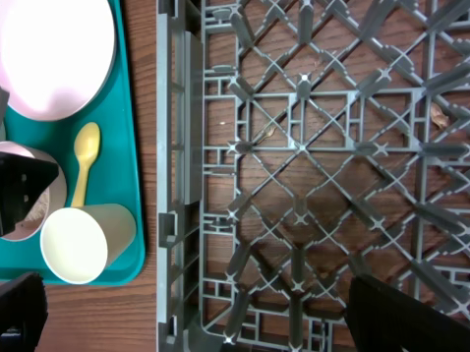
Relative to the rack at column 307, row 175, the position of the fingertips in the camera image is lower.
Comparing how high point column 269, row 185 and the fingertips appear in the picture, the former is higher.
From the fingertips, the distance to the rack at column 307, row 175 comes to 0.252 meters.
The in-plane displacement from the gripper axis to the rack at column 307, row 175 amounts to 0.110 meters to the right and 0.062 meters down.
